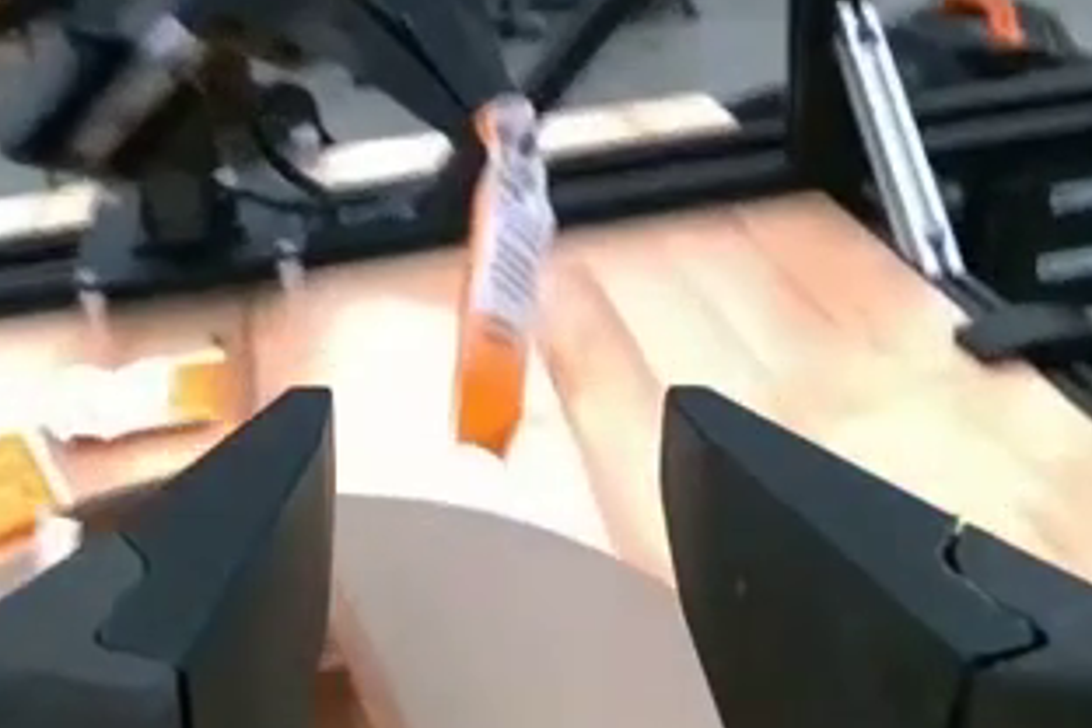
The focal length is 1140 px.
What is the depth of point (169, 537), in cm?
7.3
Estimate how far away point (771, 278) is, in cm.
56.7
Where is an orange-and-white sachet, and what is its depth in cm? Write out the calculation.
Position in the image: (512, 218)
Edge pixels: (490, 449), (522, 100)
Size in pixels = sqrt((522 - 490)^2 + (449 - 100)^2) = 350 px
Real size: about 7.3 cm
Distance = focal length * real size / size in pixels = 1140 * 7.3 / 350 = 23.8 cm
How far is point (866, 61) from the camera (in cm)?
59.3
